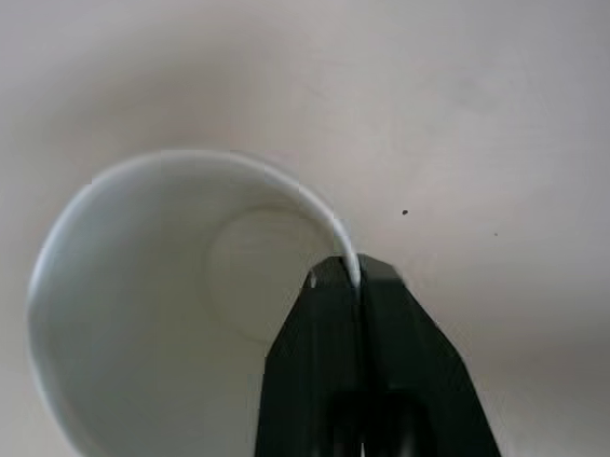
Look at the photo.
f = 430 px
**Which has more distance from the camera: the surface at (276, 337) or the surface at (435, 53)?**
the surface at (435, 53)

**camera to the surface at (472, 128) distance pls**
177 mm

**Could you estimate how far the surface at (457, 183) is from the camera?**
179 mm

